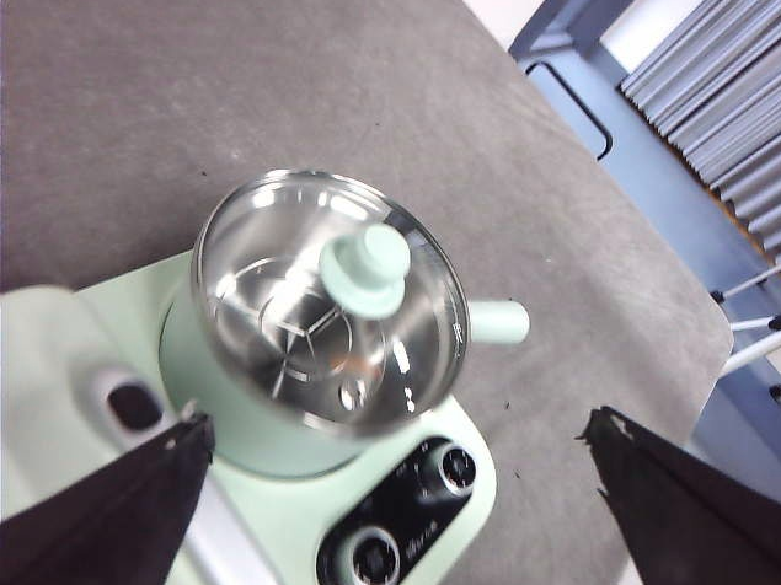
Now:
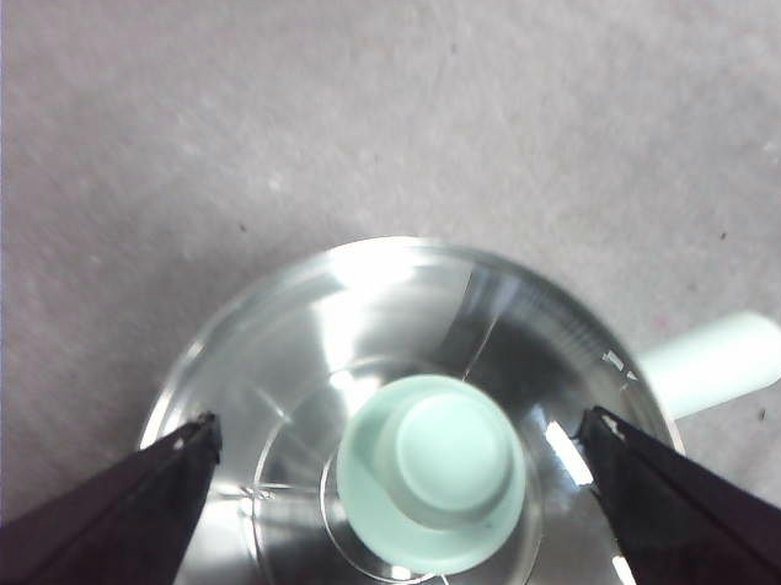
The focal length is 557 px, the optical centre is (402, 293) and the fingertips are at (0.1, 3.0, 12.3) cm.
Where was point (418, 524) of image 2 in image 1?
[359, 288]
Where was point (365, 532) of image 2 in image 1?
[331, 286]
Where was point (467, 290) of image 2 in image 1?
[387, 224]
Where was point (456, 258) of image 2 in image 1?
[386, 204]
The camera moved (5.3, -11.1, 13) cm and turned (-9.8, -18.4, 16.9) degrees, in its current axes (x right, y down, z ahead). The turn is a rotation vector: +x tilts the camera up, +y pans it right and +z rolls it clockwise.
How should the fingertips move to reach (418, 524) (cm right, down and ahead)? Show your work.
In image 1: (359, 288)
Lens distortion: small
Corrected for the turn = (359, 288) rotated by (9.8, 18.4, -16.9) degrees = (525, 177)
Disparity in y = 177 - 524 = -347 px
Pixels from centre = 177 - 293 = -116 px
Depth = (focal length · move down - pixels from centre · move ahead) / disparity = (557 · (-11.1) - (-116) · 13) / (-347) = (-6182.7 - (-1508)) / (-347) = -4674.7 / (-347) = 13.5 cm
Right of the camera = (x - centre x) · depth / focal length = (418 - 402) · 13.5 / 557 = 0.4 cm
Down from the camera = (y - centre y) · depth / focal length = (524 - 293) · 13.5 / 557 = 5.6 cm
Offset = (right, down, depth) - fingertips = (0.4, 5.6, 13.5) - (0.1, 3.0, 12.3) = (0.3, 2.6, 1.2) cm
Would the fingertips close on that exact spot? no
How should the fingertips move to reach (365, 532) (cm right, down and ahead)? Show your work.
In image 1: (331, 286)
Lens distortion: small
Corrected for the turn = (331, 286) rotated by (9.8, 18.4, -16.9) degrees = (496, 184)
Disparity in y = 184 - 532 = -348 px
Pixels from centre = 184 - 293 = -109 px
Depth = (focal length · move down - pixels from centre · move ahead) / disparity = (557 · (-11.1) - (-109) · 13) / (-348) = (-6182.7 - (-1417)) / (-348) = -4765.7 / (-348) = 13.7 cm
Right of the camera = (x - centre x) · depth / focal length = (365 - 402) · 13.7 / 557 = -0.9 cm
Down from the camera = (y - centre y) · depth / focal length = (532 - 293) · 13.7 / 557 = 5.9 cm
Offset = (right, down, depth) - fingertips = (-0.9, 5.9, 13.7) - (0.1, 3.0, 12.3) = (-1.0, 2.9, 1.4) cm
Would the fingertips close on that exact spot? no
